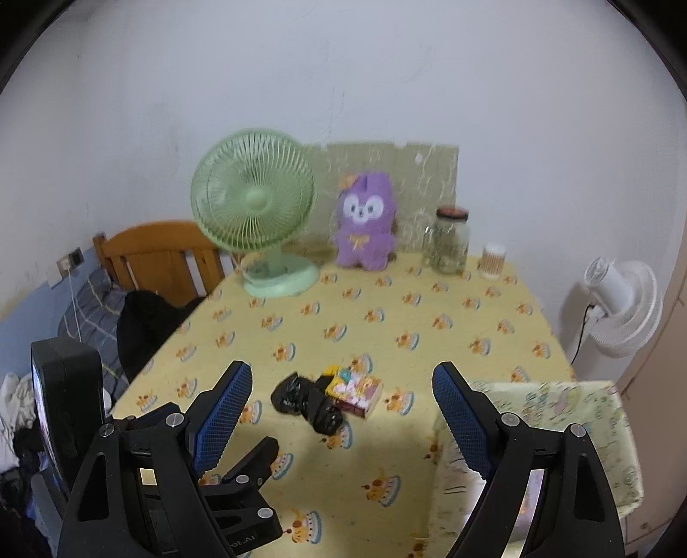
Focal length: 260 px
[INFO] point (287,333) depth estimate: 43.1 cm
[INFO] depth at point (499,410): 20.2 cm
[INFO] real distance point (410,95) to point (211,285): 82.8 cm
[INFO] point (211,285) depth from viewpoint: 84.0 cm
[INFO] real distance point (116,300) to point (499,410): 125.7 cm
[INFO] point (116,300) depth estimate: 81.2 cm
